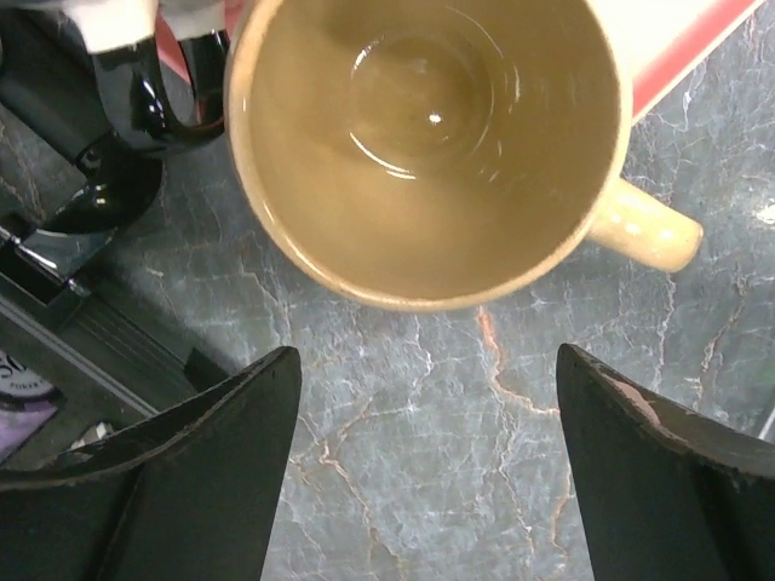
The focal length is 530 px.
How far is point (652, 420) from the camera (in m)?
0.092
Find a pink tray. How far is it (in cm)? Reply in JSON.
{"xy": [669, 41], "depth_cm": 18.7}
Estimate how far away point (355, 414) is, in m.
0.252
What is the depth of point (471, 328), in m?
0.236
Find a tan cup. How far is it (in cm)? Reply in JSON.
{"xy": [430, 115], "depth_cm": 18.6}
